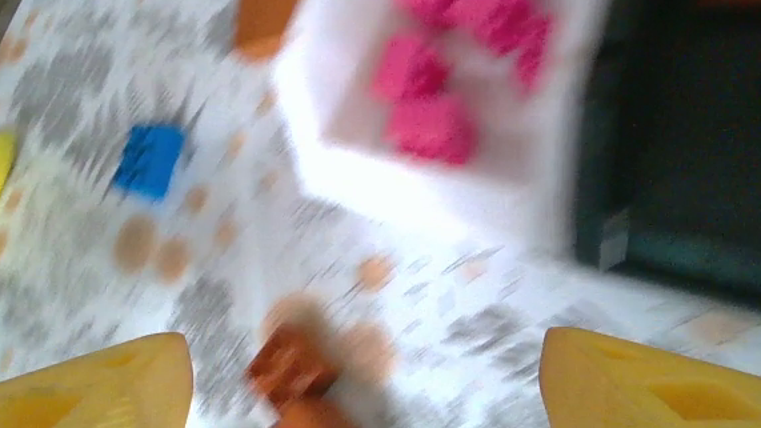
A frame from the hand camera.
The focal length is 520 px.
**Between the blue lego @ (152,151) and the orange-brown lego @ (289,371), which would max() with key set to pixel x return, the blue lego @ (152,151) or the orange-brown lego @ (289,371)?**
the orange-brown lego

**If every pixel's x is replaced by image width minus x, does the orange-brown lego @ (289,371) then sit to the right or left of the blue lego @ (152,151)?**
left

